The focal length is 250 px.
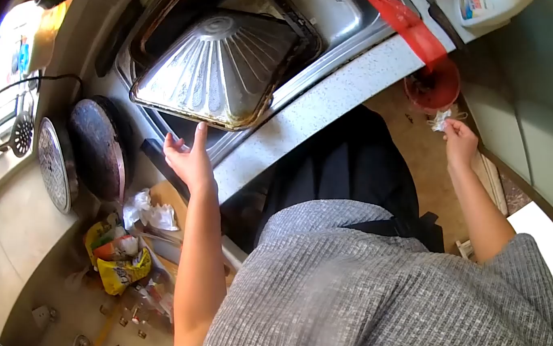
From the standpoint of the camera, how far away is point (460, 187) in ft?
1.123

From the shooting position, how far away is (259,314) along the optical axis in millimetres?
193

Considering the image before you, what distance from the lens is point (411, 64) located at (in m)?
0.368

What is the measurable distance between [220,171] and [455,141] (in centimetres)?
49.5

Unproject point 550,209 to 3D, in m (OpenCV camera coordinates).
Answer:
(0.909, 0.100, 0.445)

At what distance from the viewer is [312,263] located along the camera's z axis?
239mm

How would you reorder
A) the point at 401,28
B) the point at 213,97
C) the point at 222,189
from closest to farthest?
the point at 401,28 < the point at 213,97 < the point at 222,189

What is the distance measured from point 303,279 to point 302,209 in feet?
0.533

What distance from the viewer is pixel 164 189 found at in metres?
0.617

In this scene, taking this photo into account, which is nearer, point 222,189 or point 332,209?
point 332,209

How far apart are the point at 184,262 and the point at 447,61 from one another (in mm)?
1090

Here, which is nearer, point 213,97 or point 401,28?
point 401,28

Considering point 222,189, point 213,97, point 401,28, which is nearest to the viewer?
point 401,28

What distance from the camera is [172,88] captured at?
44.2 centimetres

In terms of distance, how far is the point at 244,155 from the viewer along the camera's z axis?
524mm

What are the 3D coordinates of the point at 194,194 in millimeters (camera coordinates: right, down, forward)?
(-129, 31, 372)

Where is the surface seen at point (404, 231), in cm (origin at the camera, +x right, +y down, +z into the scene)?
(18.1, 8.3, 31.4)

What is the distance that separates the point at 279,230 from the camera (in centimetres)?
37.9

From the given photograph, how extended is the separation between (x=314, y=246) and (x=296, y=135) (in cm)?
27.1

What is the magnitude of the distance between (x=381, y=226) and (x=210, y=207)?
258 millimetres

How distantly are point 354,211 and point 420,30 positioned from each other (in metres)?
0.336

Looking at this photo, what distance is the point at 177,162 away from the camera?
0.401 metres
